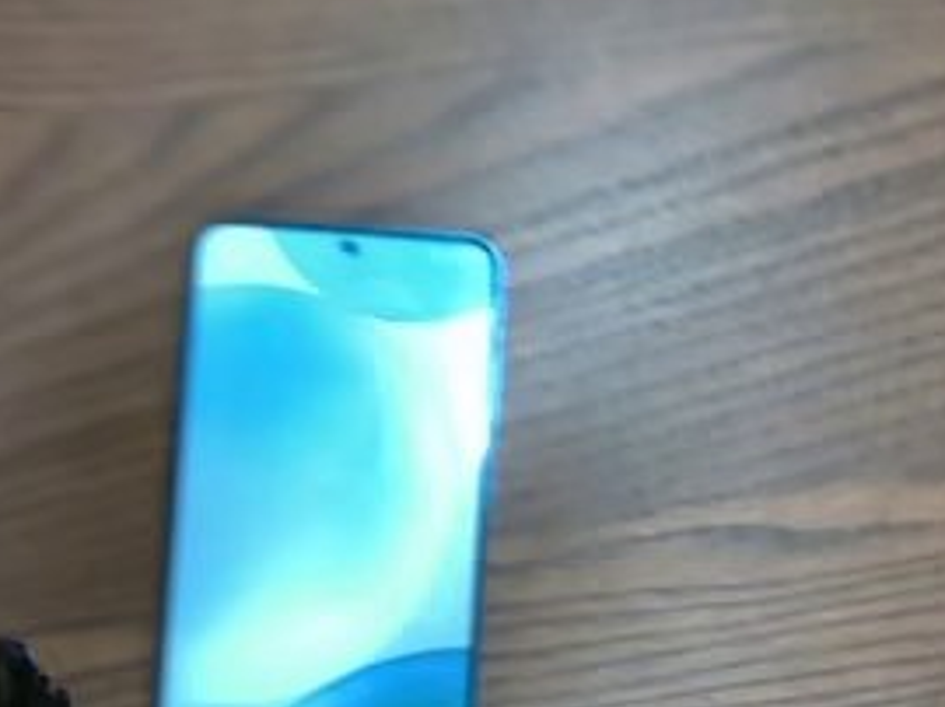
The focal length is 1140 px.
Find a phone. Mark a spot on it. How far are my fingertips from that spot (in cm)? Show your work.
Where the fingertips would meet: pixel (589, 698), depth ≈ 9.5 cm
Phone: pixel (344, 316), depth ≈ 27.6 cm
Ahead = object depth − fingertip depth = 27.6 − 9.5 = 18.1 cm
Right of the fingertips ≈ -6.1 cm
Down from the fingertips ≈ -2.9 cm
Straight-line distance = √(ahead² + right² + down²) = √(18.1² + (-6.1)² + (-2.9)²) = 19.3 cm
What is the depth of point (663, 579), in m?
0.295
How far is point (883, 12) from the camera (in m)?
0.314
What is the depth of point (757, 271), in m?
0.304
